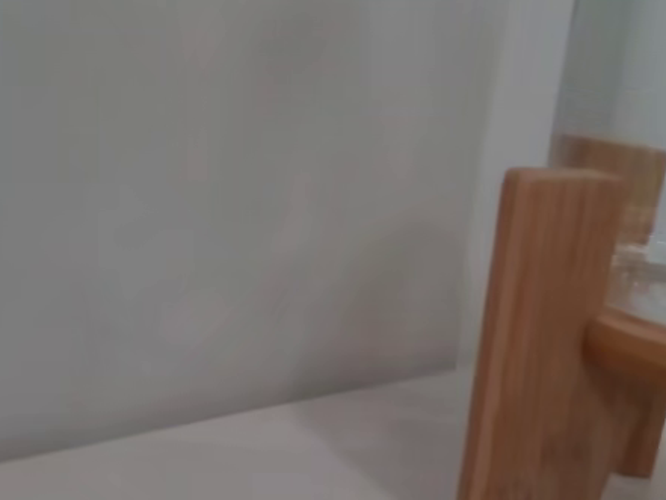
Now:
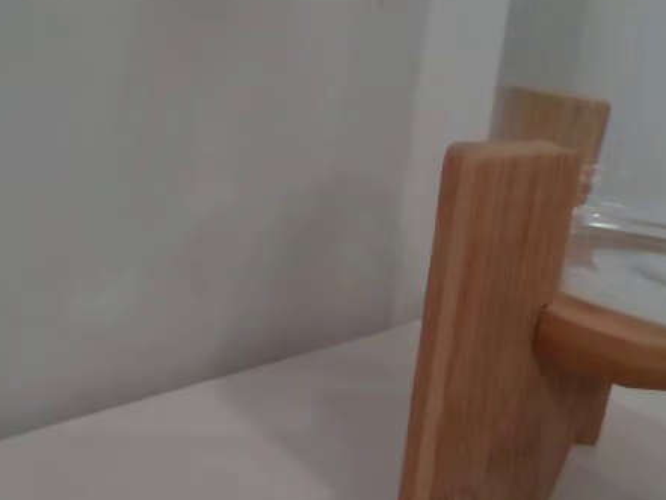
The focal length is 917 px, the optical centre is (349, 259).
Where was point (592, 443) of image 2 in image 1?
[646, 476]
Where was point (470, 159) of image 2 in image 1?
[525, 181]
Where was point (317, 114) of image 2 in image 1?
[388, 162]
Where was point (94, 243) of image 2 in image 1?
[186, 271]
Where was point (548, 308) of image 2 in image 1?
[596, 318]
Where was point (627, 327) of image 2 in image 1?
out of view
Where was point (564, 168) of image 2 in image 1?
[609, 193]
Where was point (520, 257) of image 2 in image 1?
[570, 270]
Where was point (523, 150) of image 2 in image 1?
[572, 175]
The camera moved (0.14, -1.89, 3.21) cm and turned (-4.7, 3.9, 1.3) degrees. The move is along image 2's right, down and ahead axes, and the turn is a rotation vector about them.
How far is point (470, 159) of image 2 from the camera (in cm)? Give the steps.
In image 1: (525, 181)
Lens distortion: small
Without the rotation = (525, 181) rotated by (4.7, -3.9, -1.3) degrees = (460, 102)
Disparity in y = 102 − 159 = -57 px
Pixels from centre = 102 − 259 = -157 px
Depth = (focal length × move down − pixels from centre × move ahead) ÷ disparity = (917 × (-1.89) − (-157) × 3.21) ÷ (-57) = (-1733.13 − (-503.97)) ÷ (-57) = -1229.16 ÷ (-57) = 21.6 cm
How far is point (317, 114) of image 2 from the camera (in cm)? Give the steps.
In image 1: (388, 162)
Lens distortion: small
Without the rotation = (388, 162) rotated by (4.7, -3.9, -1.3) degrees = (323, 85)
Disparity in y = 85 − 114 = -29 px
Pixels from centre = 85 − 259 = -174 px
Depth = (focal length × move down − pixels from centre × move ahead) ÷ disparity = (917 × (-1.89) − (-174) × 3.21) ÷ (-29) = (-1733.13 − (-558.54)) ÷ (-29) = -1174.59 ÷ (-29) = 40.5 cm
